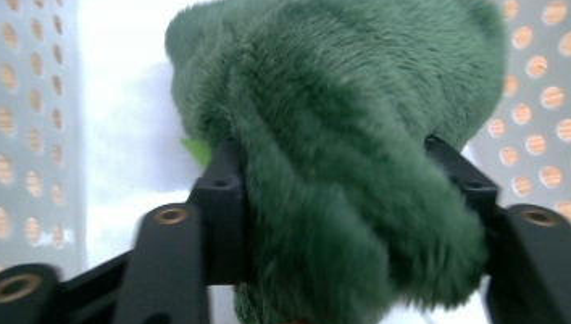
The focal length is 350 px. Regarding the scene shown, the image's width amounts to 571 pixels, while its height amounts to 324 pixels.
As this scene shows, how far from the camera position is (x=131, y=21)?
0.180 m

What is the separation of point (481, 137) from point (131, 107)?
0.577 feet

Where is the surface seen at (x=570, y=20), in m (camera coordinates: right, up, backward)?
(0.110, 0.055, -0.130)

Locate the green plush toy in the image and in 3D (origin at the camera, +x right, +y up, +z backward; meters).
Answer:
(333,120), at (0.011, 0.010, -0.084)

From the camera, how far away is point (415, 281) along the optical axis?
0.073 metres

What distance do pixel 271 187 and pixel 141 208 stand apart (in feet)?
0.299

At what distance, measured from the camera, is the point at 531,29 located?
144mm

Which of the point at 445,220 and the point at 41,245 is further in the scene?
the point at 41,245

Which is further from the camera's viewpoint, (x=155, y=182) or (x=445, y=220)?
(x=155, y=182)

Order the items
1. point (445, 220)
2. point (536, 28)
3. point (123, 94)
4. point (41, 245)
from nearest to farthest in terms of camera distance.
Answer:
point (445, 220) < point (41, 245) < point (536, 28) < point (123, 94)

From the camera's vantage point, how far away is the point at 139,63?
0.570 ft

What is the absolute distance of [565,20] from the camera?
131mm

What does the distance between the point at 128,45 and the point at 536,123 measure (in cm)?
19.5

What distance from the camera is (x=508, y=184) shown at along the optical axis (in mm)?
166

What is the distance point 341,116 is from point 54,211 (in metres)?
0.112

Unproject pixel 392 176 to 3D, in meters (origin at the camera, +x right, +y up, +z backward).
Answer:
(0.024, -0.003, -0.077)

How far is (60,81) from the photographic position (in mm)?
149

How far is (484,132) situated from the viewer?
17.7 centimetres
